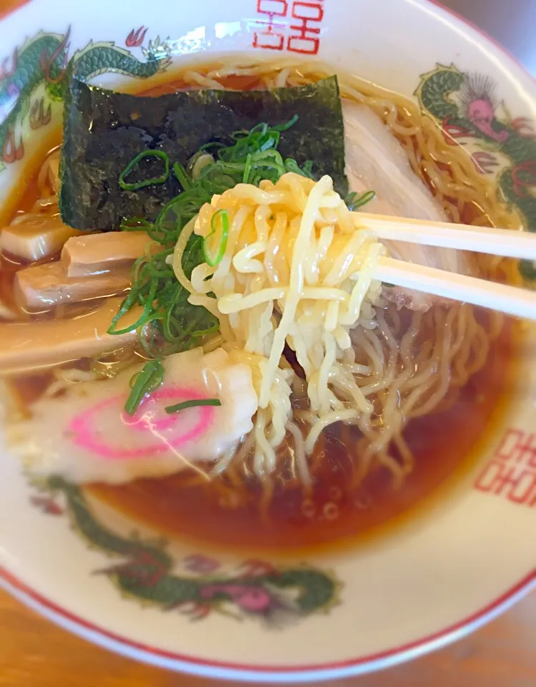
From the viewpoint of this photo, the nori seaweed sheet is 238mm away.
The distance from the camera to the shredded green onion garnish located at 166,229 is 218mm.
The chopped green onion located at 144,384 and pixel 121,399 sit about 9mm from each other.
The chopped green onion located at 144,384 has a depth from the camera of 211mm.
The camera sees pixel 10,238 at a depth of 228mm.
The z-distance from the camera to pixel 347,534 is 202mm.
